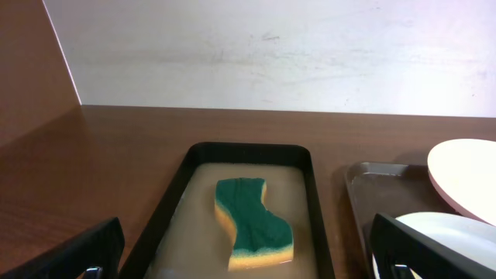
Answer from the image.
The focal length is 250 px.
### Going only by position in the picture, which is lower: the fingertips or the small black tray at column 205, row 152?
the fingertips

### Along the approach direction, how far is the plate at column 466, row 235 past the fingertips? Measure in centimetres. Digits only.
13.7

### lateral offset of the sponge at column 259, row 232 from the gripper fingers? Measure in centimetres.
1.2 to the right

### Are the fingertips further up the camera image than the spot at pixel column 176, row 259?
yep

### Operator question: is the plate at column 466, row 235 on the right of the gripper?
yep

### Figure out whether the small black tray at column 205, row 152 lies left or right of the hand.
left

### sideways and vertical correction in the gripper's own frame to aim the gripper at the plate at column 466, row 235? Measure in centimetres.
24.8 to the right / 15.0 down

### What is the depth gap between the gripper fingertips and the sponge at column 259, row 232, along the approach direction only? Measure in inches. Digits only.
4.8

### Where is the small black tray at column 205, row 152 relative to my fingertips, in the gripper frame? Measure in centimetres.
7.4 to the left / 13.7 down / 30.8 forward

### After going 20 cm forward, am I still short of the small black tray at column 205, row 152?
yep

